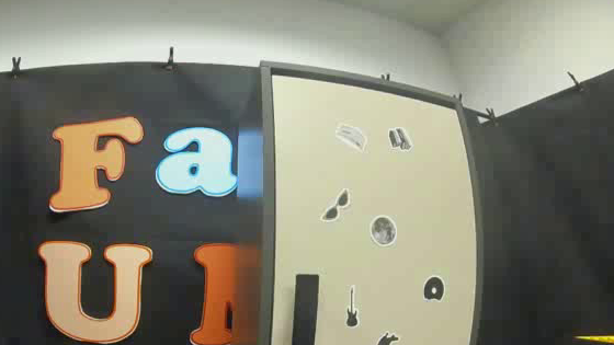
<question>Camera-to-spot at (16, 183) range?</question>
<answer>The spot at (16, 183) sits about 0.760 meters away.</answer>
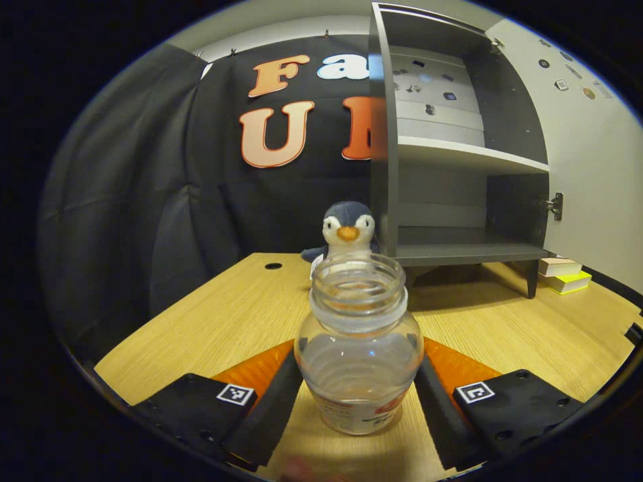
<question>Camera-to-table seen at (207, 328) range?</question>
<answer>The table seen at (207, 328) sits about 0.330 meters away.</answer>
